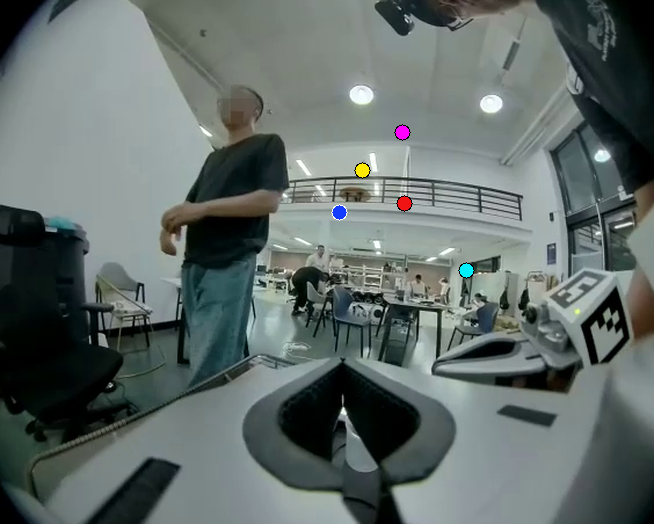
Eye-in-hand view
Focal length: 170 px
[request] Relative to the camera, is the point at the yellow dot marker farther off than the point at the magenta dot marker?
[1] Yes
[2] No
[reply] 1
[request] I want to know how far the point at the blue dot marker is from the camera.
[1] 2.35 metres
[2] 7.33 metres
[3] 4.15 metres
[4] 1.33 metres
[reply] 3
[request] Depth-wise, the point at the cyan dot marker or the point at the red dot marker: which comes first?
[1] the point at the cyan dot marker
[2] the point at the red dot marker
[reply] 2
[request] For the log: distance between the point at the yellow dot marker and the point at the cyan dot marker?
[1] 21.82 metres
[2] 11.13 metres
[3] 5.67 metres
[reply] 3
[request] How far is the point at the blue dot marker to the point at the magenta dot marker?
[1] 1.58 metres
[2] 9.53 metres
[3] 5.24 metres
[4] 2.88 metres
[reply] 4
